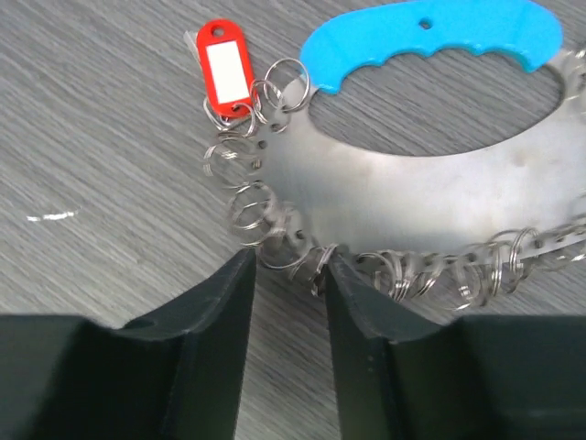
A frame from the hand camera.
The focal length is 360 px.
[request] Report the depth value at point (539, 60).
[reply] 16.0 centimetres or so.
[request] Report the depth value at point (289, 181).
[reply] 16.0 centimetres or so.
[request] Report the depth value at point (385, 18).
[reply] 16.4 centimetres or so.
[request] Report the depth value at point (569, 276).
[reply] 15.3 centimetres or so.
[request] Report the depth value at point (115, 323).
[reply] 15.6 centimetres or so.
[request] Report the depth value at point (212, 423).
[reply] 8.2 centimetres or so.
